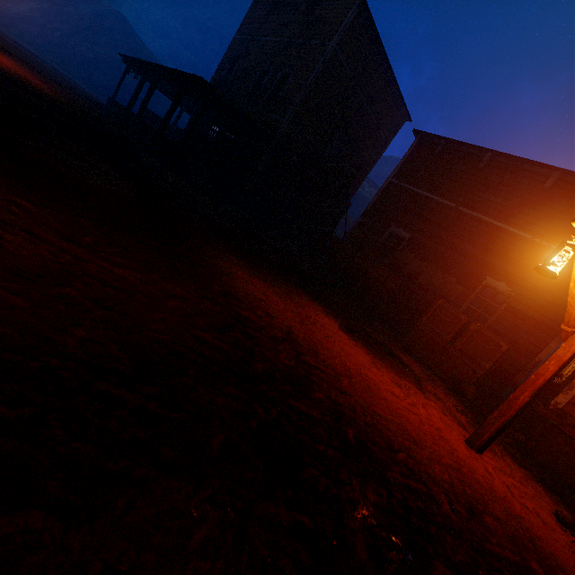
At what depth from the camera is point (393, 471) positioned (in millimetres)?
2424

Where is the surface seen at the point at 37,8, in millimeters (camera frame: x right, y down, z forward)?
(-36417, -40602, 41844)

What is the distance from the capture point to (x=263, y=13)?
18.0m

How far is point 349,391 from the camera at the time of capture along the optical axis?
3.38 meters

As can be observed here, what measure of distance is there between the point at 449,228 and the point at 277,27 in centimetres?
1582

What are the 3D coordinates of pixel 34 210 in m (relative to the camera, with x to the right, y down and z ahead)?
(-2.25, -0.68, 2.55)

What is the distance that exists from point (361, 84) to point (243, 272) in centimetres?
1607

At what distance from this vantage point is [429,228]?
433 inches

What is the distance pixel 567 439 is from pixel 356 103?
1718 centimetres

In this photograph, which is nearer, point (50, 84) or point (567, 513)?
point (567, 513)

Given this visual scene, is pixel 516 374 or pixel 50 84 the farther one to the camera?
pixel 50 84

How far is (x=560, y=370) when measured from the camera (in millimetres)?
3895

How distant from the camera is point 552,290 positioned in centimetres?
851

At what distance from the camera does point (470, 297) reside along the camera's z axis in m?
9.69

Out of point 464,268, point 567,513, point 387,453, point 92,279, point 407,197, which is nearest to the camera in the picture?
point 92,279

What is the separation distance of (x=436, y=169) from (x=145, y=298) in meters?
12.4

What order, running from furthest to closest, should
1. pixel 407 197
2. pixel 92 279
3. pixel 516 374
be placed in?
1. pixel 407 197
2. pixel 516 374
3. pixel 92 279

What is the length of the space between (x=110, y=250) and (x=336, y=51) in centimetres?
1621

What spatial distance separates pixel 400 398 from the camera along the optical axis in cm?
431

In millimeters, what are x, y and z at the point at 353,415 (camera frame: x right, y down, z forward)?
(664, 1288, 2893)

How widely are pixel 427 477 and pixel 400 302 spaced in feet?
29.1

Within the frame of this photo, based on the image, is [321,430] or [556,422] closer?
[321,430]

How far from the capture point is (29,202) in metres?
2.64
